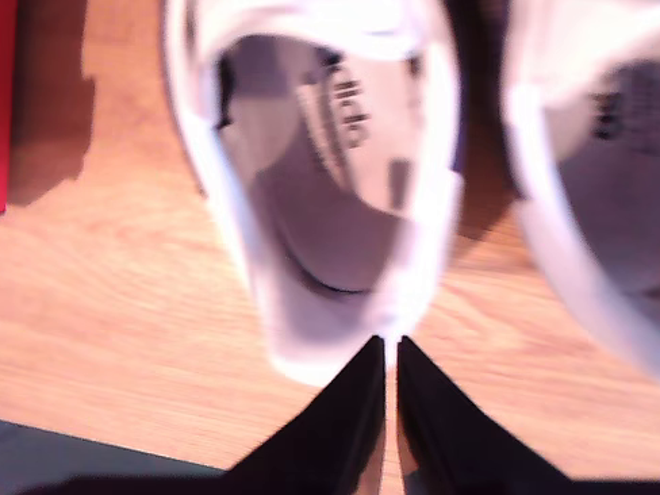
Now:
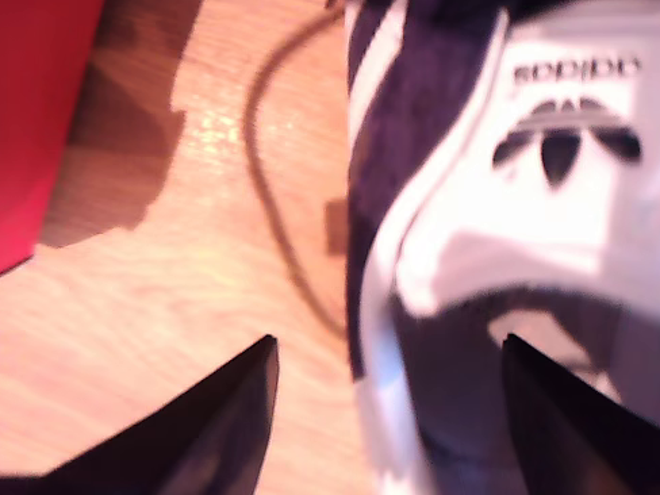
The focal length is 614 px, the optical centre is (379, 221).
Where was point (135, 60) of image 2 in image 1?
[51, 45]
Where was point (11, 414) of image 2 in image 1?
[17, 353]
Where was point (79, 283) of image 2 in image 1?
[46, 231]
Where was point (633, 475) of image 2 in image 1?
on the gripper
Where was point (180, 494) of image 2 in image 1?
on the gripper
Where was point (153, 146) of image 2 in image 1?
[77, 109]
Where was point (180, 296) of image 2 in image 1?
[123, 225]
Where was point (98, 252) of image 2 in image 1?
[55, 203]
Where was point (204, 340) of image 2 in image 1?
[148, 257]
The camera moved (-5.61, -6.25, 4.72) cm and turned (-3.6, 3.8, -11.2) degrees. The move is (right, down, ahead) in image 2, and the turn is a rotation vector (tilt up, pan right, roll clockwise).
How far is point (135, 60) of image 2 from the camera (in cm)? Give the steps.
Match in image 1: (51, 45)
Lens distortion: small
Corrected for the turn = (51, 45) rotated by (3.6, -3.8, 11.2) degrees = (36, -74)
Disparity in y = -74 - 60 = -134 px
Pixels from centre = -74 - 221 = -295 px
Depth = (focal length * move down - pixels from centre * move ahead) / disparity = (614 * (-6.25) - (-295) * 4.72) / (-134) = (-3837.5 - (-1392.4)) / (-134) = -2445.1 / (-134) = 18.2 cm
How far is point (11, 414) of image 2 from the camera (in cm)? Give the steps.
Match in image 1: (17, 353)
Lens distortion: small
Corrected for the turn = (17, 353) rotated by (3.6, -3.8, 11.2) degrees = (-53, 239)
Disparity in y = 239 - 414 = -175 px
Pixels from centre = 239 - 221 = 18 px
Depth = (focal length * move down - pixels from centre * move ahead) / disparity = (614 * (-6.25) - 18 * 4.72) / (-175) = (-3837.5 - 84.96) / (-175) = -3922.46 / (-175) = 22.4 cm
